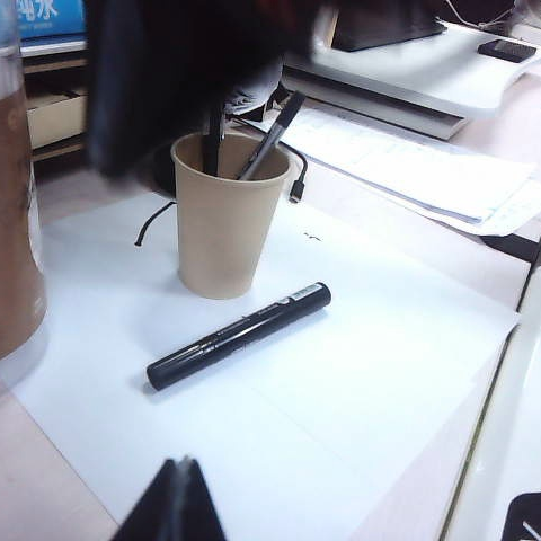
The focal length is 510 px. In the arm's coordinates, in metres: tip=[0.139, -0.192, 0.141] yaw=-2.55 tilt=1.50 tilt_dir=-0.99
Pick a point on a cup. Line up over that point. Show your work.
Cup: pixel (224, 224)
Where the gripper would land: below the picture
Gap right in the picture ≈ 0.008 m
Gap up in the picture ≈ 0.208 m
Picture right, in the arm's axes = (cos(yaw), sin(yaw)) = (cos(-2.55), sin(-2.55)) = (-0.830, -0.558)
Picture up, in the arm's axes = (-sin(yaw), cos(yaw)) = (0.558, -0.830)
Move = gap right × picture right + gap up × picture up = 0.008 × (-0.830, -0.558) + 0.208 × (0.558, -0.830) = (0.109, -0.177) m
Target = tip + move = (0.139, -0.192) + (0.109, -0.177) = (0.248, -0.369) m
Distance to move = √(0.109² + (-0.177)²) = 0.208 m
Lined up to begin with (within 0.02 m)? 0.208 ≥ 0.02, so no
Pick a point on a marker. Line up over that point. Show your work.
Marker: pixel (240, 336)
Where the gripper would land: below the picture
Gap right in the picture ≈ 0.024 m
Gap up in the picture ≈ 0.174 m
Picture right, in the arm's axes = (cos(yaw), sin(yaw)) = (cos(-2.55), sin(-2.55)) = (-0.830, -0.558)
Picture up, in the arm's axes = (-sin(yaw), cos(yaw)) = (0.558, -0.830)
Move = gap right × picture right + gap up × picture up = 0.024 × (-0.830, -0.558) + 0.174 × (0.558, -0.830) = (0.077, -0.158) m
Target = tip + move = (0.139, -0.192) + (0.077, -0.158) = (0.216, -0.350) m
Distance to move = √(0.077² + (-0.158)²) = 0.176 m
Lined up to begin with (within 0.02 m)? 0.176 ≥ 0.02, so no
